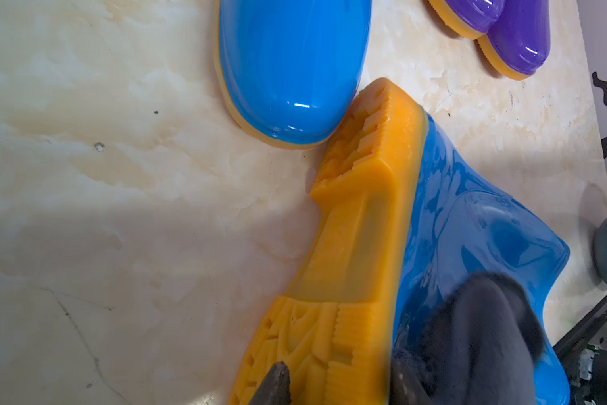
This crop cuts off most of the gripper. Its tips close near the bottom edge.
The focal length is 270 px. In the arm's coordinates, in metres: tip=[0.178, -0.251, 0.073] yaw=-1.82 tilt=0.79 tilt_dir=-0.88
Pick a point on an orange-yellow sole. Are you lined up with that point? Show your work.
Orange-yellow sole: pixel (324, 330)
Spot straight below the gripper: (334, 379)
Gap right in the image ≈ -0.004 m
Gap up in the image ≈ 0.016 m
Image right, in the arm's axes = (cos(yaw), sin(yaw)) = (cos(-1.82), sin(-1.82)) = (-0.247, -0.969)
Image up, in the arm's axes = (-sin(yaw), cos(yaw)) = (0.969, -0.247)
Move = gap right · image right + gap up · image up = -0.004 · (-0.247, -0.969) + 0.016 · (0.969, -0.247) = (0.016, 0.000) m
Goal = tip + move = (0.178, -0.251) + (0.016, 0.000) = (0.194, -0.251) m
Length of the move = √(0.016² + 0.000²) = 0.016 m
Lined up (within 0.02 m)? 0.016 < 0.02, so yes
